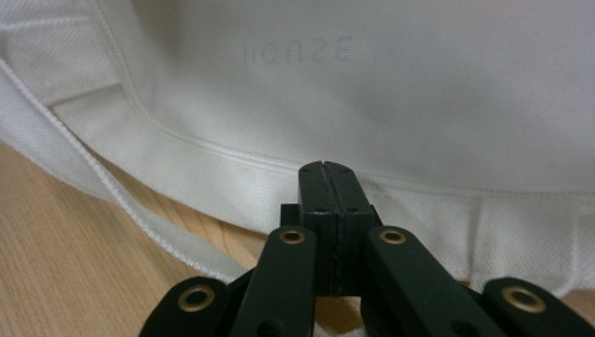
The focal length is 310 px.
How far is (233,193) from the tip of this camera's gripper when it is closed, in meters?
0.047

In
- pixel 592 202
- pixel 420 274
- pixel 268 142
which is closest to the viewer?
pixel 420 274

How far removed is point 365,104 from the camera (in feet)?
0.375

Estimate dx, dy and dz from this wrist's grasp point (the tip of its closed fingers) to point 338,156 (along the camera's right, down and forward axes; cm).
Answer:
(1.0, -1.2, 2.1)

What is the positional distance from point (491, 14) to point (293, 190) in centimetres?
9.7

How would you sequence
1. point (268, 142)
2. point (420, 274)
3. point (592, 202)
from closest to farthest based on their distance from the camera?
point (420, 274) < point (592, 202) < point (268, 142)

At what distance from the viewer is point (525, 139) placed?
0.094 m

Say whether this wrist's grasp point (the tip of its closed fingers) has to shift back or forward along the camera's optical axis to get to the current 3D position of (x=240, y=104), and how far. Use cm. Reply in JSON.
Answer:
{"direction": "forward", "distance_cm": 3.3}

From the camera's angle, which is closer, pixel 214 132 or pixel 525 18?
pixel 525 18

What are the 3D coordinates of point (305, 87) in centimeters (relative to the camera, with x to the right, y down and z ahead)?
(0.3, -3.2, 12.4)

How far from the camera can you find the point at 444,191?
0.380 feet

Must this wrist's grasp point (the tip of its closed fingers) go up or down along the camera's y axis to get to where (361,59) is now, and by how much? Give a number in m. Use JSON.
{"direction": "up", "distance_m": 0.044}

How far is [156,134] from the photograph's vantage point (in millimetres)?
163

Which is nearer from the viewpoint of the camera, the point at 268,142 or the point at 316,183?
the point at 316,183

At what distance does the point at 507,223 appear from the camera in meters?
0.100

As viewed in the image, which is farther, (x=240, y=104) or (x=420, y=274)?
(x=240, y=104)

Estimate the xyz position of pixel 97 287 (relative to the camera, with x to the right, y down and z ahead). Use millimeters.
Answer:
(-84, 50, 127)

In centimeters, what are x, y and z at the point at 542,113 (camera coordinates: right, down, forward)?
(7.3, -1.6, 9.0)

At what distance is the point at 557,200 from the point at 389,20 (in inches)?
3.04

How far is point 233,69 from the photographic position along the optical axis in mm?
139

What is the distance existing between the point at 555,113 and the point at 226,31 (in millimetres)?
121

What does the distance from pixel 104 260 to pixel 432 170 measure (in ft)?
0.469

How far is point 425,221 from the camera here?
11.6cm

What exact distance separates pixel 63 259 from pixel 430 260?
0.495ft

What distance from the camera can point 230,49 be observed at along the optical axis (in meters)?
0.135

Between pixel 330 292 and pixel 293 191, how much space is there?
0.057 metres

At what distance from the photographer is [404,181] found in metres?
0.124
